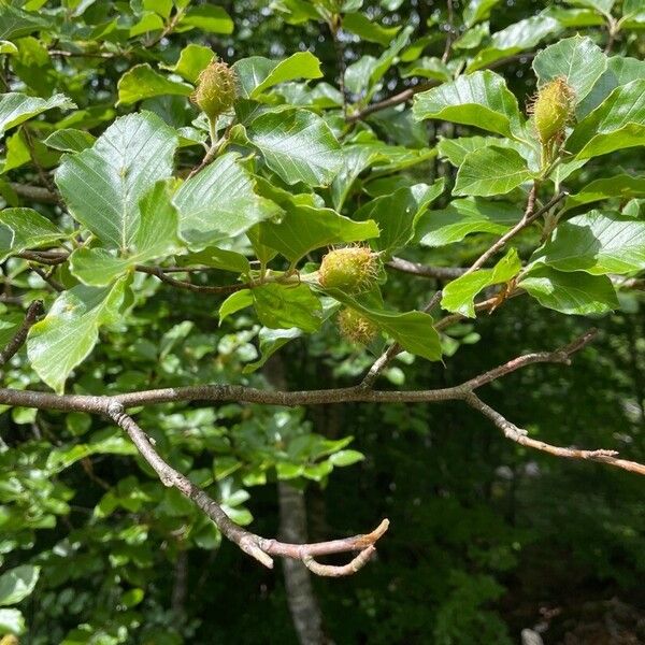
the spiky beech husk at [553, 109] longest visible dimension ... 0.9 inches
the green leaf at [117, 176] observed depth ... 14.4 inches
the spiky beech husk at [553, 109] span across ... 0.6 inches
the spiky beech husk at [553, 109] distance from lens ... 15.7 inches
